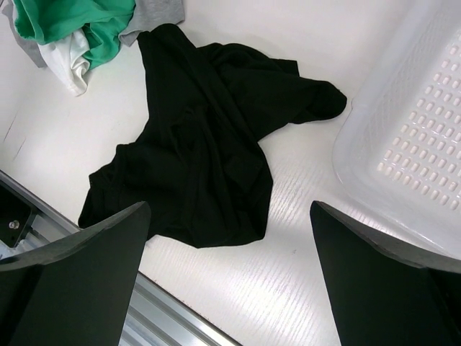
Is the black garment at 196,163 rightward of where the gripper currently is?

no

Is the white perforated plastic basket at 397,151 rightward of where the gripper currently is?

yes

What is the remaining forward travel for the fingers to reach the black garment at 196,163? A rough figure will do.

12 centimetres ahead.

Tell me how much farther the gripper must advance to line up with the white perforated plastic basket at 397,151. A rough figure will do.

13 centimetres more.

